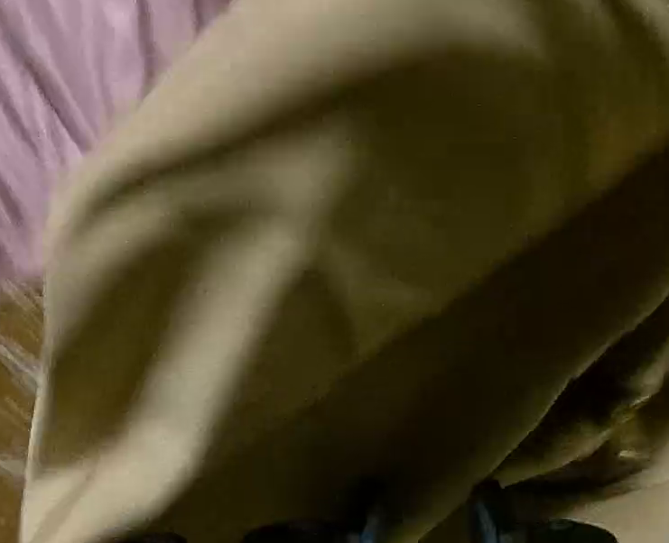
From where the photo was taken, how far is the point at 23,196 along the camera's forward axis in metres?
0.892

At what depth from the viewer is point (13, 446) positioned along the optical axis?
40.0cm

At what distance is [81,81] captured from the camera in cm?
79.7

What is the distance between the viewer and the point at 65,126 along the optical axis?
81.2 centimetres

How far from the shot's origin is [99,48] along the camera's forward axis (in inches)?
31.53

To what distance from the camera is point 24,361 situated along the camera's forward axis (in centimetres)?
51.5
